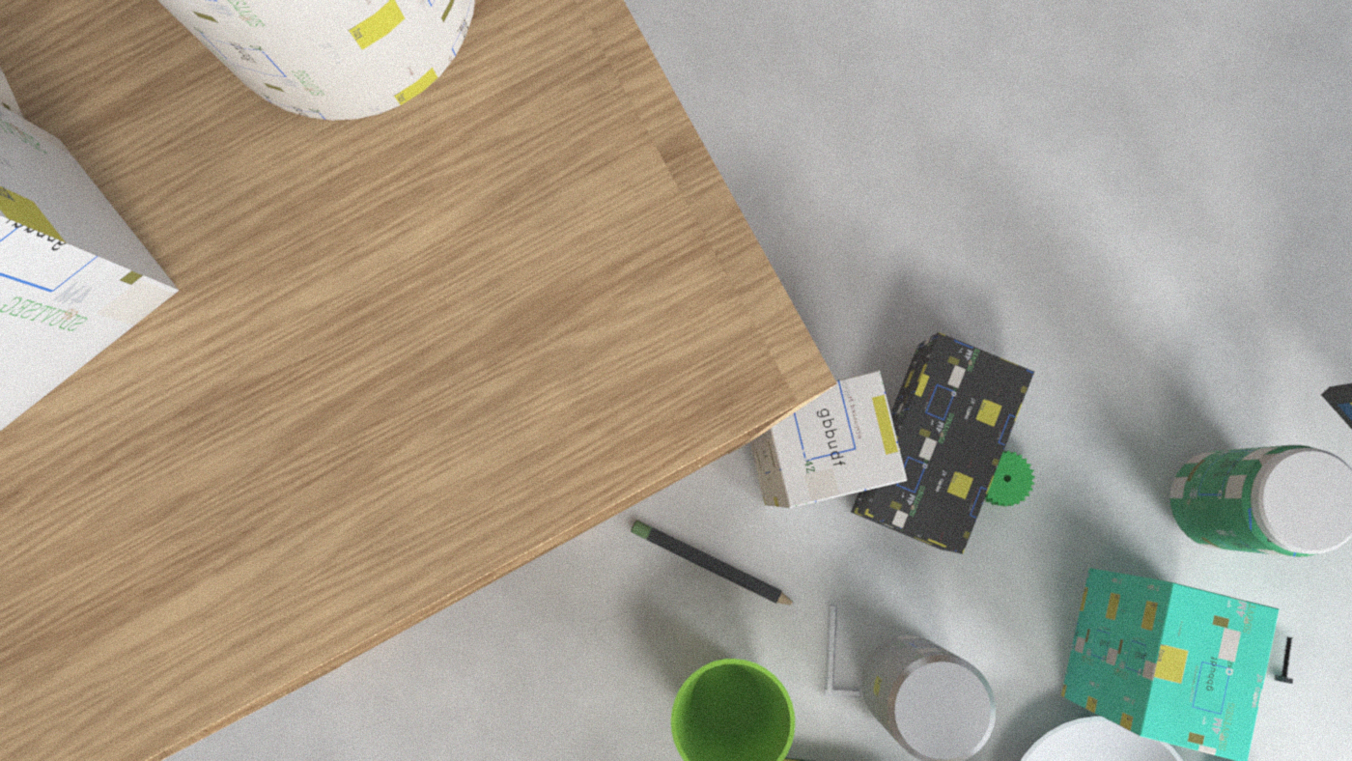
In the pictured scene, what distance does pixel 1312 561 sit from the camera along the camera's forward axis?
0.966m

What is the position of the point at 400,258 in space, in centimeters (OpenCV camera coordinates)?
(-8.7, -3.9, 43.8)

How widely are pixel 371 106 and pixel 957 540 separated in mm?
570

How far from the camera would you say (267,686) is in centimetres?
42.7

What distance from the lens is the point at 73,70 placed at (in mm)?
443

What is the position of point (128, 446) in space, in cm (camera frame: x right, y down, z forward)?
(-17.1, 2.1, 43.3)

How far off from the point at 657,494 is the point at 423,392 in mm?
543

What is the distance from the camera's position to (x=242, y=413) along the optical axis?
1.424ft

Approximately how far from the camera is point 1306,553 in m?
0.838

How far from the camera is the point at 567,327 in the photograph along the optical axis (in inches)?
17.20

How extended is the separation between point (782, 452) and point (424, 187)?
1.216ft

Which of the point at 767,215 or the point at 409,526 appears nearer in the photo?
the point at 409,526

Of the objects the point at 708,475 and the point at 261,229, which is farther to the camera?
the point at 708,475

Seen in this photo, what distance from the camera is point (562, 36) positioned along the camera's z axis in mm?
444

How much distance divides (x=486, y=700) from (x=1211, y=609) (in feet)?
1.559

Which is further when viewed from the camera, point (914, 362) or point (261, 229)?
point (914, 362)

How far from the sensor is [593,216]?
440mm
